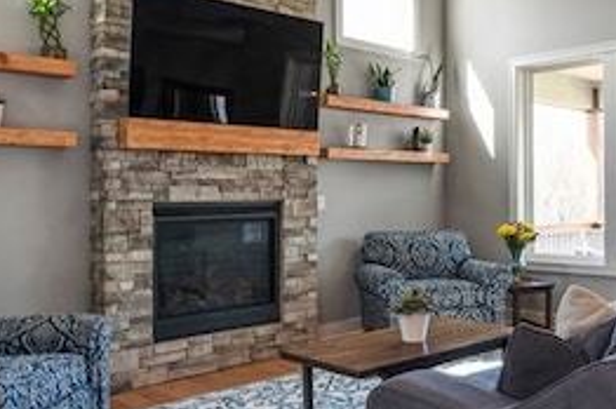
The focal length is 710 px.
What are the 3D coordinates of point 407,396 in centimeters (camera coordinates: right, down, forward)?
(28, 51, 192)

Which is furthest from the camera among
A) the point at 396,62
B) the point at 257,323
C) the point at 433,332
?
the point at 396,62

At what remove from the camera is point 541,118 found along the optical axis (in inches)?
242

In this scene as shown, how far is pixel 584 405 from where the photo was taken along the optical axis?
147cm

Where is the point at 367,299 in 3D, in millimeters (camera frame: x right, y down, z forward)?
(499, 745, 5661)

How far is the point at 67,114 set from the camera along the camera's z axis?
4.68m

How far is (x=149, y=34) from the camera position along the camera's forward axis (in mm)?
4616

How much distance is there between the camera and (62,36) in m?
4.66

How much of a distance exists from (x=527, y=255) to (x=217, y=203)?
274 cm

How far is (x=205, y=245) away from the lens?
5114 millimetres

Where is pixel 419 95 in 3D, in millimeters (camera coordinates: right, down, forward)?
(1058, -1020, 6542)

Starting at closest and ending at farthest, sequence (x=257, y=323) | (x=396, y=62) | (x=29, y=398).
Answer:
(x=29, y=398), (x=257, y=323), (x=396, y=62)

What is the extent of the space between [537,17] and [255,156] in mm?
2737

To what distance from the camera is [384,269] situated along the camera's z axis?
566cm

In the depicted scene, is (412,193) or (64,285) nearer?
(64,285)

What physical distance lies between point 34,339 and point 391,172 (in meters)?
3.48

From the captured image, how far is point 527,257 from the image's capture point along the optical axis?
6072 mm

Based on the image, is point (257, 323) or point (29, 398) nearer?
point (29, 398)

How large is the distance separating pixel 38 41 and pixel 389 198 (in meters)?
3.03

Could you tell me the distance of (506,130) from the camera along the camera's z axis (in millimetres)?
6186

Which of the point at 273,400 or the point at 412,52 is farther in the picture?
the point at 412,52

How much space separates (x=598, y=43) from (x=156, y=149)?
3.48 metres

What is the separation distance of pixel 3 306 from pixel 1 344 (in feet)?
2.84
